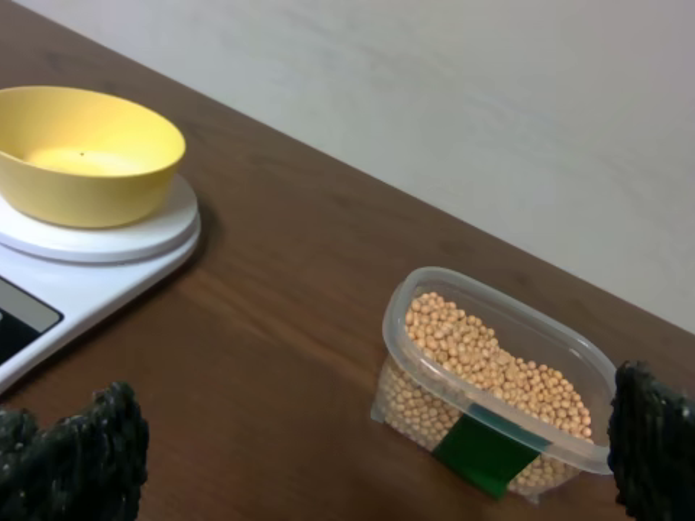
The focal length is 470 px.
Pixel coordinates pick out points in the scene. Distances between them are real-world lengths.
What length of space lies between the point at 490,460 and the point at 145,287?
0.240 m

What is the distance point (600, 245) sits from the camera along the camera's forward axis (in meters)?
0.563

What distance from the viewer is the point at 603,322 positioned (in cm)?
50.7

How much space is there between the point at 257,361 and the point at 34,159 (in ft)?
0.672

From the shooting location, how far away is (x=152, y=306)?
31.9 centimetres

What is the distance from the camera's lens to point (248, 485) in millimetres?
241

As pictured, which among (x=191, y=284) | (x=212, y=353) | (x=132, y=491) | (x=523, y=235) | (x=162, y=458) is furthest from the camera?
(x=523, y=235)

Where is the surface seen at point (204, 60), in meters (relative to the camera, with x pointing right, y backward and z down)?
(-0.188, -0.623, -0.265)

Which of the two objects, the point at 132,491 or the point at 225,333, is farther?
the point at 225,333

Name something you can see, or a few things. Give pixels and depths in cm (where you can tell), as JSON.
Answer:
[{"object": "clear plastic tub", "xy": [406, 313]}, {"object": "bowl", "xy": [73, 145], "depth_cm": 34.4}]

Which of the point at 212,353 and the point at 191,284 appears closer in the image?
the point at 212,353

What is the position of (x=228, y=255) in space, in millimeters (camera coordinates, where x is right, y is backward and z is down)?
(-97, -388, -4)

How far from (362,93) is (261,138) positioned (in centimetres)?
14.1

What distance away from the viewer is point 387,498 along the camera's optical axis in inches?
10.20

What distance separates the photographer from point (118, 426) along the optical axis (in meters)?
0.089

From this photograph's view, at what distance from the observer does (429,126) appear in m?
0.566

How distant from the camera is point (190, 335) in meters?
0.309

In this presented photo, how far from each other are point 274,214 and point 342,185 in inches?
5.13
